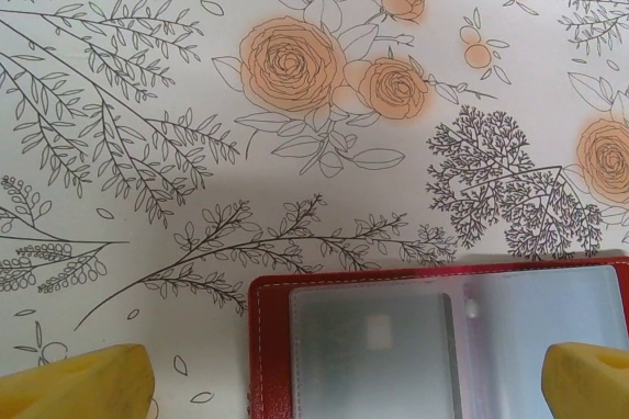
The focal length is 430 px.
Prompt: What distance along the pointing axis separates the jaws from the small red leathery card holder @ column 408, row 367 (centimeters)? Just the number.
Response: 3.5

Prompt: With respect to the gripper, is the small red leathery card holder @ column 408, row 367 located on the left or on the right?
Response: right

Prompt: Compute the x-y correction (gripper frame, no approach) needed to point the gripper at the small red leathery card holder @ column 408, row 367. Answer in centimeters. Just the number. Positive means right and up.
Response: (1.6, -3.9)

